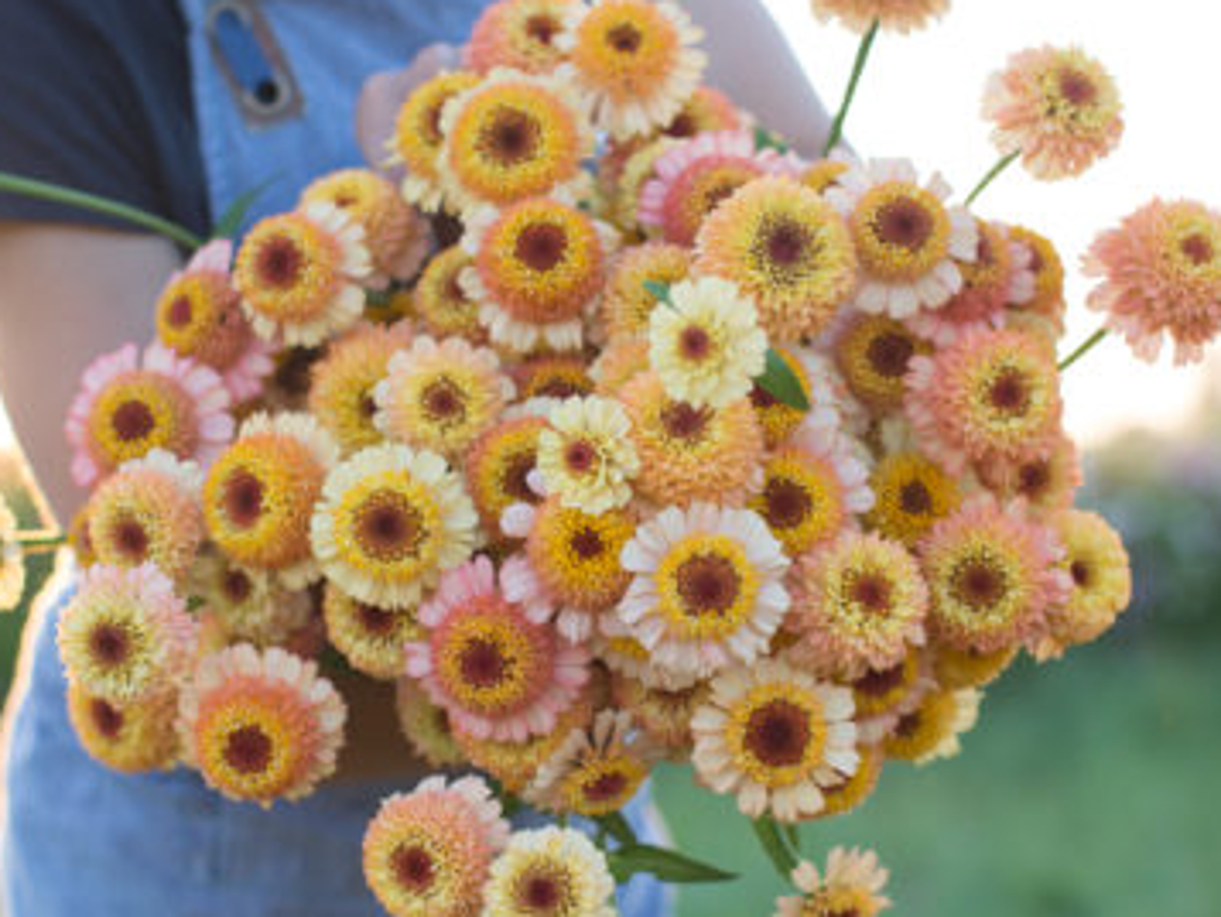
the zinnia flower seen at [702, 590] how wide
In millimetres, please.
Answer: Approximately 62 mm.
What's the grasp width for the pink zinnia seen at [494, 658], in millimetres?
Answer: I'd estimate 66 mm.
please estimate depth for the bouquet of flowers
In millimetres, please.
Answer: Its depth is about 996 mm.
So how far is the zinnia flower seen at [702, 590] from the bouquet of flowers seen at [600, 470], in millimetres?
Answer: Close to 57 mm.
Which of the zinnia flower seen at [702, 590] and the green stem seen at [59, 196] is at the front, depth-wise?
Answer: The nearer one is the zinnia flower.
